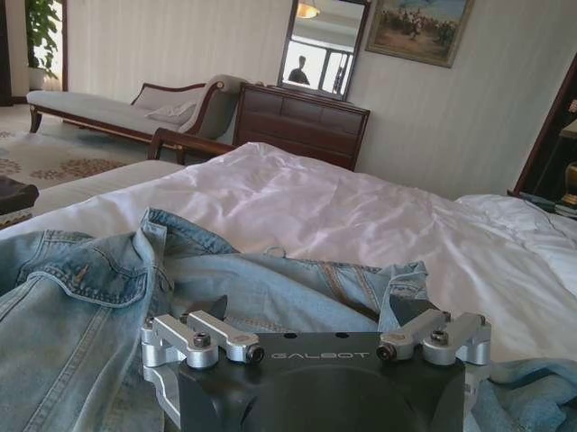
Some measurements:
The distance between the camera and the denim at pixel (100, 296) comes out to 41.6 cm.
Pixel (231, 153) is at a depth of 144.6 cm.
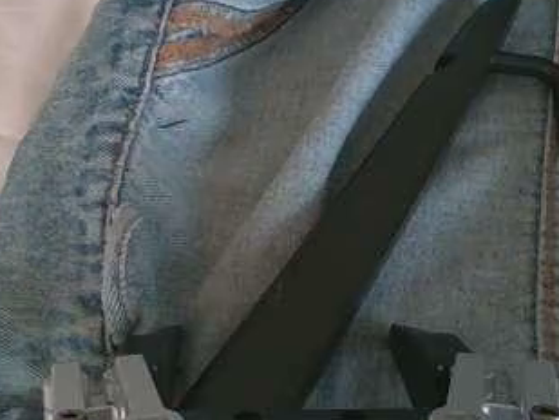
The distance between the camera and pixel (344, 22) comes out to 28.6 cm.
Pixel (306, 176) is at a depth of 21.9 cm.
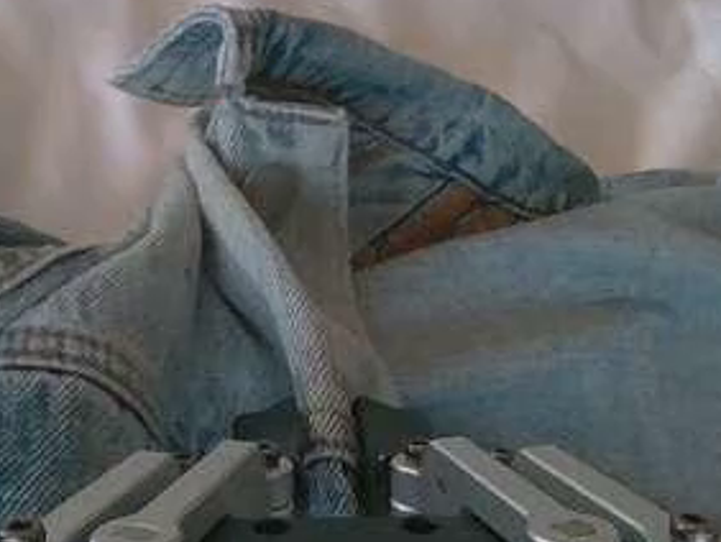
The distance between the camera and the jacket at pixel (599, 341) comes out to 30.5 cm.
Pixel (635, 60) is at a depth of 53.8 cm.
